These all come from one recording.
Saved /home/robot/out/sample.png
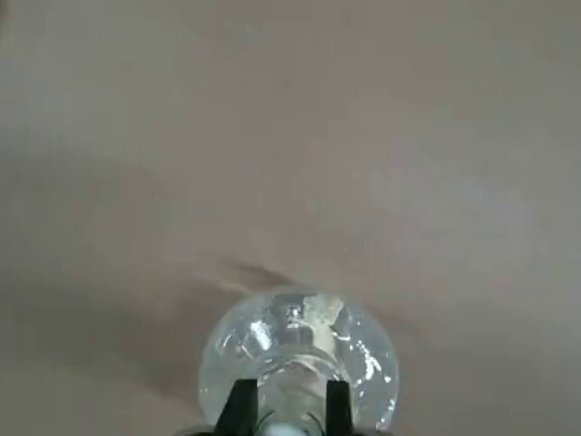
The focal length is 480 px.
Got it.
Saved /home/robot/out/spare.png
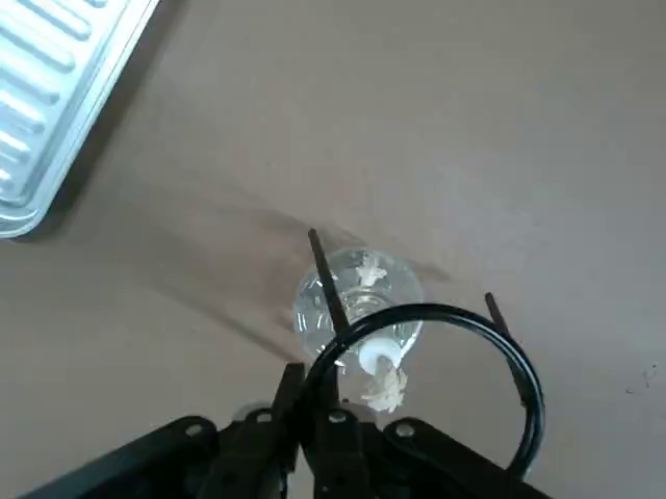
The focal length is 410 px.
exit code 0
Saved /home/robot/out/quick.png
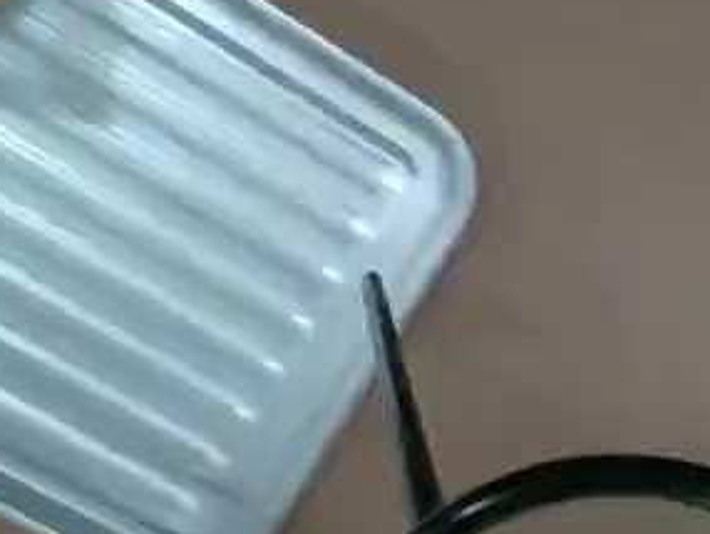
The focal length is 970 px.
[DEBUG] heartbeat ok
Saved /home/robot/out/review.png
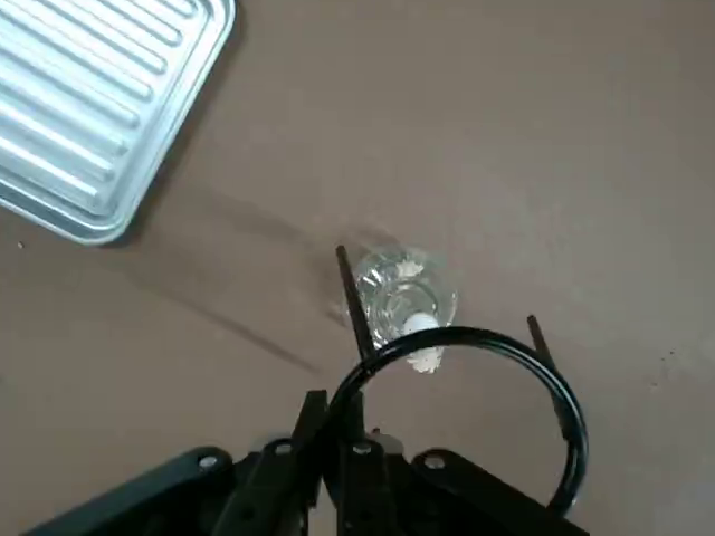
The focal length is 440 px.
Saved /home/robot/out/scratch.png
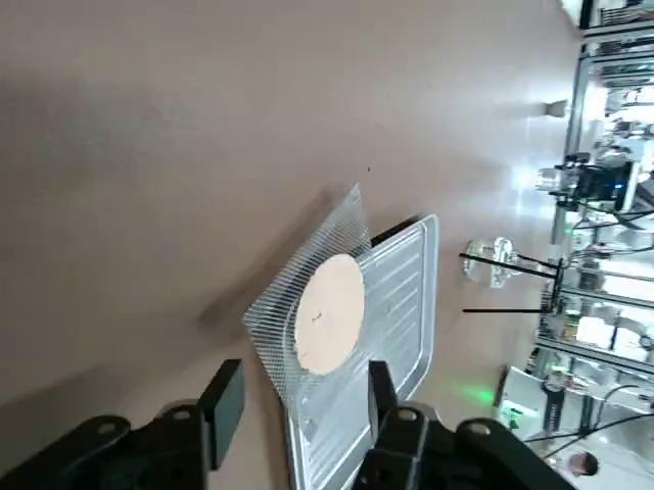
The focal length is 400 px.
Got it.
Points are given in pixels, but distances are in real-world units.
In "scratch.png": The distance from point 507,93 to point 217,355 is 64 centimeters.
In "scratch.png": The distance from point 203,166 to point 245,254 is 5 centimeters.
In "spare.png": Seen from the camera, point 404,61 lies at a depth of 25 centimeters.
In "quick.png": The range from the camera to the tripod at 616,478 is 13 centimeters.
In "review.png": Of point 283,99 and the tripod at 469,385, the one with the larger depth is the tripod at 469,385.
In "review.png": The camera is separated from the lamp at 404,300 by 34 centimeters.
